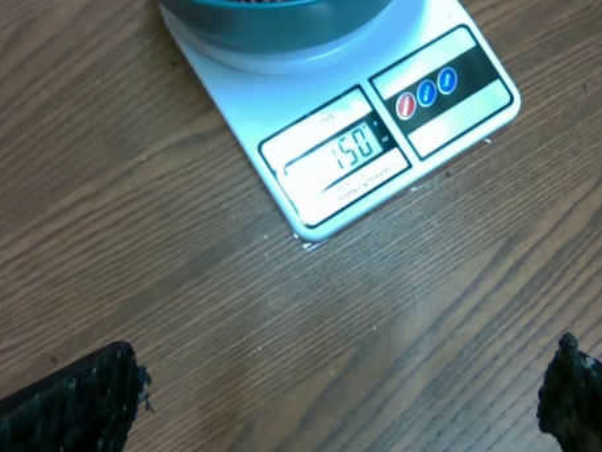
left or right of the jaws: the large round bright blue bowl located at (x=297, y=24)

Going by the photo, left.

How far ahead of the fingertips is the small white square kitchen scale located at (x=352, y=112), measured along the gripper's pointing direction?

Approx. 0.169 m.

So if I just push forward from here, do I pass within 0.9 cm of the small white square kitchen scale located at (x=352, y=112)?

no

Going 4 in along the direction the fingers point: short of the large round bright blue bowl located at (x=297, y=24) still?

yes

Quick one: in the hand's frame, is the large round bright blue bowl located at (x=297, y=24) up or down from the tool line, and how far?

Go 0.066 m up.

